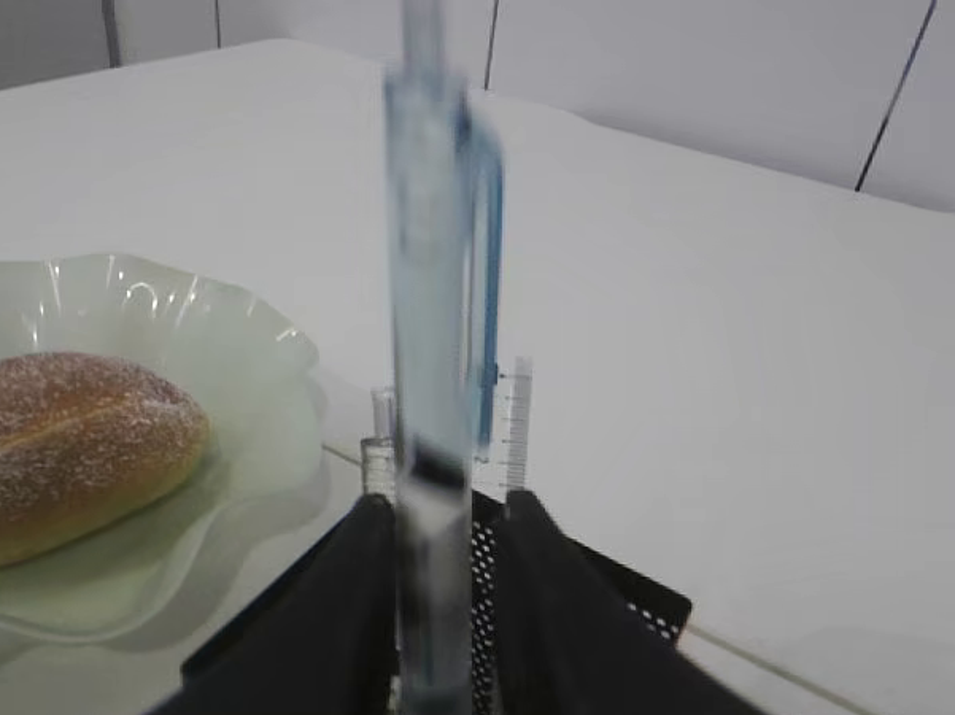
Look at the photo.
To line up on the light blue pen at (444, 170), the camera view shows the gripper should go up.
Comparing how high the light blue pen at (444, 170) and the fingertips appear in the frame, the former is higher.
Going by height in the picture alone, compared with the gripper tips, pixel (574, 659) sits lower.
